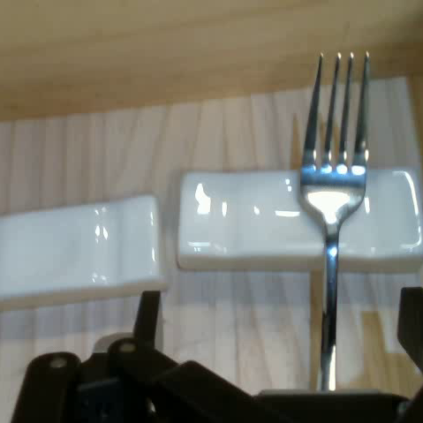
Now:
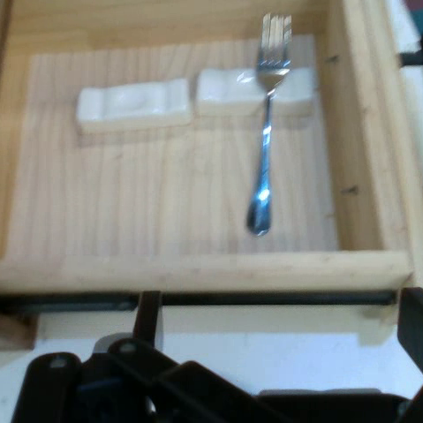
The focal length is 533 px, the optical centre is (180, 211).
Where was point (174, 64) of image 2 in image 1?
[133, 154]
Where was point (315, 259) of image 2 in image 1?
out of view
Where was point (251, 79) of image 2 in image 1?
[288, 198]
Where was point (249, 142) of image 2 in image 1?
[289, 333]
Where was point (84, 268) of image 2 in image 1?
out of view
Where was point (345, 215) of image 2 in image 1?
out of view
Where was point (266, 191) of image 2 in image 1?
out of view
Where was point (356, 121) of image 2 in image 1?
out of view
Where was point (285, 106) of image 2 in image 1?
[365, 262]
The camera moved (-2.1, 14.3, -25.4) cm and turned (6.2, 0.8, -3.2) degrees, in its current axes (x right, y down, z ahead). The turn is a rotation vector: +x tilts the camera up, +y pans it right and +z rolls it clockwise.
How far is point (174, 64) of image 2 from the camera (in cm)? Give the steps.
Same point in image 1: (133, 154)
Lens distortion: small
Without the rotation = (133, 154) rotated by (-6.2, -0.8, 3.2) degrees = (127, 209)
Parallax in y = 209 − 64 = 145 px
Pixels from centre = 209 − 211 = -2 px
Depth = (focal length × move down − pixels from centre × move ahead) / parallax = (533 × 14.3 − (-2) × (-25.4)) / 145 = (7621.9 − 50.8) / 145 = 7571.1 / 145 = 52.2 cm
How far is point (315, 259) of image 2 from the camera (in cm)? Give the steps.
Same point in image 1: out of view, so can't triangulate
Depth by eye ≈ 34.1 cm
